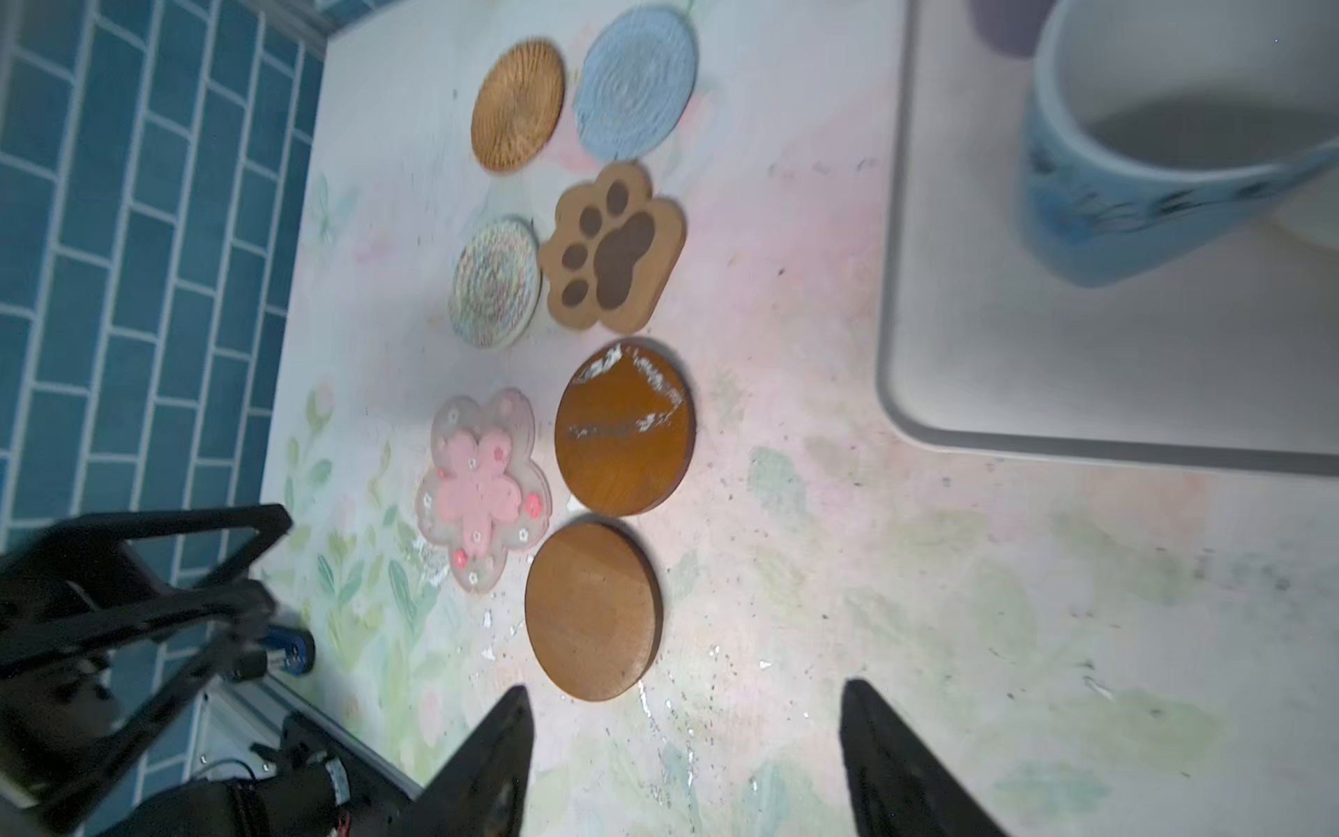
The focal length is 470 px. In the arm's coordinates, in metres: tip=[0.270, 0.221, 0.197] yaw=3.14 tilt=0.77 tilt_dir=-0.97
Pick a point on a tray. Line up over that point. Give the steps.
Tray: pixel (1174, 367)
Where the gripper would land: (843, 581)
Gap right in the picture ~ 0.141 m
Gap up in the picture ~ 0.092 m
Picture right, in the arm's axes = (cos(yaw), sin(yaw)) = (cos(3.14), sin(3.14)) = (-1.000, 0.002)
Picture up, in the arm's axes = (-sin(yaw), cos(yaw)) = (-0.002, -1.000)
Move = gap right * picture right + gap up * picture up = 0.141 * (-1.000, 0.002) + 0.092 * (-0.002, -1.000) = (-0.141, -0.092) m
Target = tip + move = (0.270, 0.221) + (-0.141, -0.092) = (0.129, 0.129) m
Distance to move = sqrt((-0.141)**2 + (-0.092)**2) = 0.168 m
Already lined up (within 0.02 m)? 0.168 >= 0.02, so no
